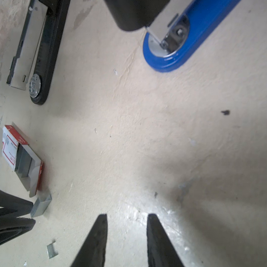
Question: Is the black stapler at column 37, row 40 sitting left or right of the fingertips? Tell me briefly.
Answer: From what I can see, left.

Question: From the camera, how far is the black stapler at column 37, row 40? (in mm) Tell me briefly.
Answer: Looks like 196 millimetres.

